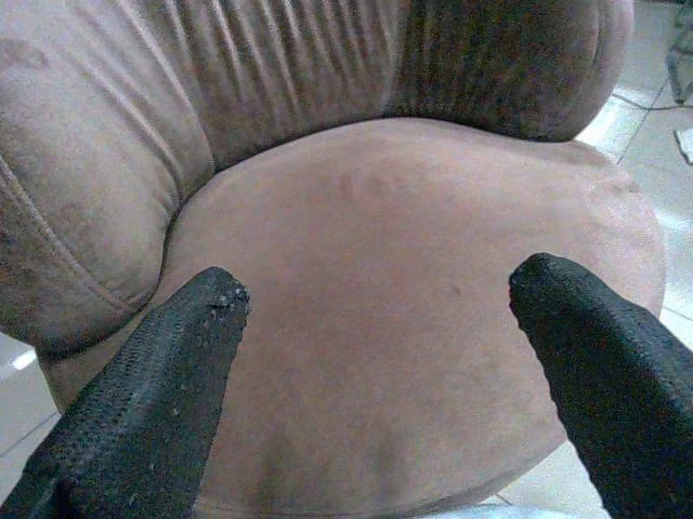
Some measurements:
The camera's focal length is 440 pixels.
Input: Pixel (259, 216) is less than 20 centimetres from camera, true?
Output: No
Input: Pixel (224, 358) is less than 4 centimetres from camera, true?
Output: No
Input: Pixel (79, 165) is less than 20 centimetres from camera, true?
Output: No
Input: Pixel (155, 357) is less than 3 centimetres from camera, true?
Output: No
